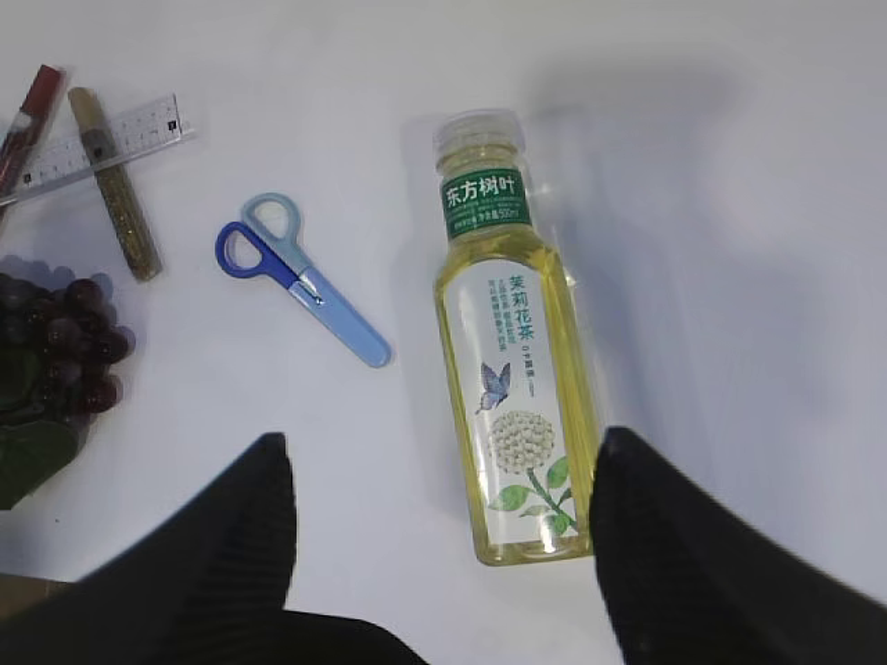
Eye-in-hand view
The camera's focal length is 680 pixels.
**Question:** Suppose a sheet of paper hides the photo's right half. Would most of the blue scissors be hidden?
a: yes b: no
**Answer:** b

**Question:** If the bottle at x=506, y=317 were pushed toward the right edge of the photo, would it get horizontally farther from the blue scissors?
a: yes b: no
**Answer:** a

